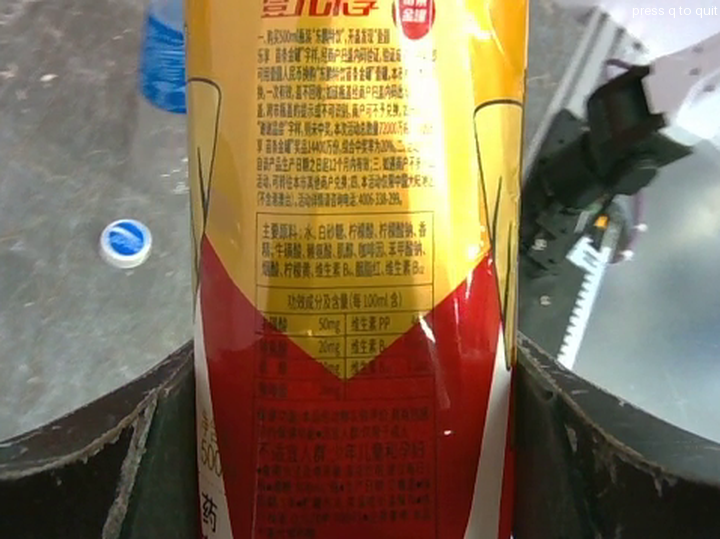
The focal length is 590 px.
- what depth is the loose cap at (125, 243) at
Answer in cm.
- 39.2cm.
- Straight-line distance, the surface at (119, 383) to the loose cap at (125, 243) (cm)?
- 9.1cm.
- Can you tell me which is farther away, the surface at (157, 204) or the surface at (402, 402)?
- The surface at (157, 204).
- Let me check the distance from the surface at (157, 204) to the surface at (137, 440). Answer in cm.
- 36.6cm.
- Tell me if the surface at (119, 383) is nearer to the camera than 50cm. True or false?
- True.
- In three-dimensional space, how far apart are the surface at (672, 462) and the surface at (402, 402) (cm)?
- 4.1cm.
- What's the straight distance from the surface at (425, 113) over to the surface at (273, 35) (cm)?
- 2.7cm.
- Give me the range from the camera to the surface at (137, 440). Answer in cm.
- 8.3cm.
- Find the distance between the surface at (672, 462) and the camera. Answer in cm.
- 7.0cm.
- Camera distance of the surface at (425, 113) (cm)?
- 9.4cm.
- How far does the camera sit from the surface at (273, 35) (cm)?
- 9.2cm.
